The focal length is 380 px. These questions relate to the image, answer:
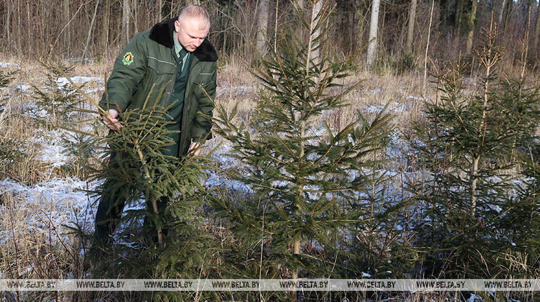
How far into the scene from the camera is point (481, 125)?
128 inches

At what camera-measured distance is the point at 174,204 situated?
218cm

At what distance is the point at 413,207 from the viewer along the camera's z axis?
3.82 meters

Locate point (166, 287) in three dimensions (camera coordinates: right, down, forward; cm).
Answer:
(-61, 80, 222)

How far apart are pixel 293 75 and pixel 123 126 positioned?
1.04 meters

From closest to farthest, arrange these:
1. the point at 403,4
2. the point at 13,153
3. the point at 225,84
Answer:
the point at 13,153 < the point at 225,84 < the point at 403,4

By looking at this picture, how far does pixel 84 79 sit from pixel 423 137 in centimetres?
793

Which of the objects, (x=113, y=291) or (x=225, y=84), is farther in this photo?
(x=225, y=84)

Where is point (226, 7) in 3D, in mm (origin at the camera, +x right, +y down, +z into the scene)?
(-2269, -7527, 19844)

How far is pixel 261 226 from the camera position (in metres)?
2.44

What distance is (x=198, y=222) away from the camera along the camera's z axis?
7.45 ft

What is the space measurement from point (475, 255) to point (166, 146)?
257cm

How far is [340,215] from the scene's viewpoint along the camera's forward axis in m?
2.36

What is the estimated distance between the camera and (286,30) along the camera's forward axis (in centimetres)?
220

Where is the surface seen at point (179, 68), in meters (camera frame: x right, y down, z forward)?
(-0.73, -0.67, 3.05)

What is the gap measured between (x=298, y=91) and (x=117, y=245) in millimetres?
1430

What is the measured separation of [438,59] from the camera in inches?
523

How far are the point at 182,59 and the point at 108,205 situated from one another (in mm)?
1286

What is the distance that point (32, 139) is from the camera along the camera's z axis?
5.23 m

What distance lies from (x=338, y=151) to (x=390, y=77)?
846cm

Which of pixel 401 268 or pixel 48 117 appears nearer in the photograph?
pixel 401 268

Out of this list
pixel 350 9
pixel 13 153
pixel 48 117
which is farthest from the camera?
pixel 350 9

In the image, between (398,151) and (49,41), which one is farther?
(49,41)
